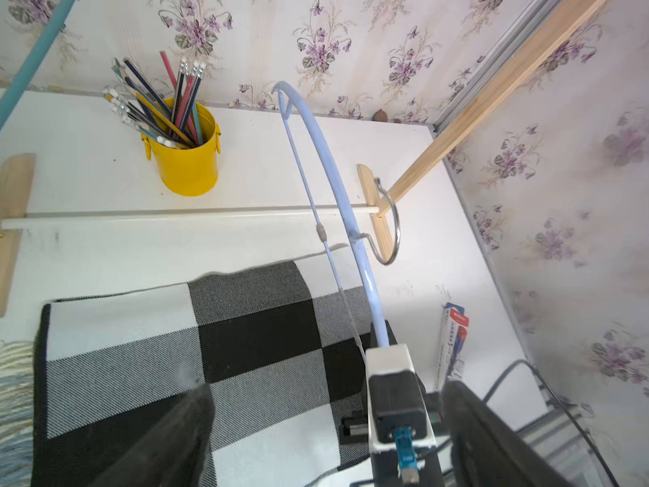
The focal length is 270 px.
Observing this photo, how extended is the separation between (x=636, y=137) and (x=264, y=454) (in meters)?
0.781

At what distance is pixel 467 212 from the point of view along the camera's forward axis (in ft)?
2.531

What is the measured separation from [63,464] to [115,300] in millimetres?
172

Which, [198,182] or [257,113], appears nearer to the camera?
[198,182]

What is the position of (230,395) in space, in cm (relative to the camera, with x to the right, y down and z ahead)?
(-12.7, 19.4, 37.7)

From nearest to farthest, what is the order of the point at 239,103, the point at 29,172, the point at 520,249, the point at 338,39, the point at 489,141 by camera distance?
the point at 29,172 → the point at 338,39 → the point at 239,103 → the point at 520,249 → the point at 489,141

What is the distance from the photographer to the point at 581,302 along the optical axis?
565 millimetres

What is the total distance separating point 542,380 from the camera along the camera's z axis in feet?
2.020

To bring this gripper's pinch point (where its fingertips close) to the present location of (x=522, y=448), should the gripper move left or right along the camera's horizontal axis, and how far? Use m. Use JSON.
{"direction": "right", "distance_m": 0.044}

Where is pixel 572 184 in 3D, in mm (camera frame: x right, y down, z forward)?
(526, -116, 562)

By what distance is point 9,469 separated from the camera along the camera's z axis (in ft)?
1.020

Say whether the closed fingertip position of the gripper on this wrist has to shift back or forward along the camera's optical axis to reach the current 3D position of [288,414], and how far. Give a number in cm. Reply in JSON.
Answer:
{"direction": "forward", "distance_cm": 29.6}

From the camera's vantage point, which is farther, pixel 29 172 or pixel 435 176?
pixel 435 176

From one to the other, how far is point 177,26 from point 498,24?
65.9cm

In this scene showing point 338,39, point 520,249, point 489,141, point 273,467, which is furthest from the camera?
point 489,141

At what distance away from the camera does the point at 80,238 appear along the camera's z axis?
1.343ft

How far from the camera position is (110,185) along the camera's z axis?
0.448 m

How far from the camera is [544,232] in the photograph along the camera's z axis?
617mm

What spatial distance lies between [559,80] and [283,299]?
0.711 meters

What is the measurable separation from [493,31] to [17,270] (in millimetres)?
956

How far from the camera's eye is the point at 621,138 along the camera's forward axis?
1.600ft

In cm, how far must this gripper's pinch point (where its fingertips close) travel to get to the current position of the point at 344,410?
37.6

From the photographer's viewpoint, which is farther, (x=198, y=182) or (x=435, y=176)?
(x=435, y=176)

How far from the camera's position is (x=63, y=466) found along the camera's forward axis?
0.302 m

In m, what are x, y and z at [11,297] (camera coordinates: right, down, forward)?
(-0.403, 0.065, 0.363)

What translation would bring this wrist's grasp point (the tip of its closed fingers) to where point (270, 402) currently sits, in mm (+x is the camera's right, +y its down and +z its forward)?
(-78, 161, 294)

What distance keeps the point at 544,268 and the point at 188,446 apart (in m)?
0.775
